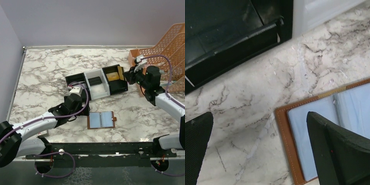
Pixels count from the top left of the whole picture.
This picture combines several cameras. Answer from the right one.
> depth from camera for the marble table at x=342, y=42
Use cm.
22.4 centimeters
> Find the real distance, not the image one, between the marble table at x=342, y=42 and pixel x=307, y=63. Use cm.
5.8 centimeters
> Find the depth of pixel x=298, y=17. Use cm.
15.4 centimeters
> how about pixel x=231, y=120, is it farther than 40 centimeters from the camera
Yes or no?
no
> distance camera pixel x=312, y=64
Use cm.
21.2 centimeters
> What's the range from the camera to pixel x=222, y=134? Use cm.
18.2 centimeters
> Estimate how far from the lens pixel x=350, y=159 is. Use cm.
7.6 centimeters
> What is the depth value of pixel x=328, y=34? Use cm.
21.7 centimeters
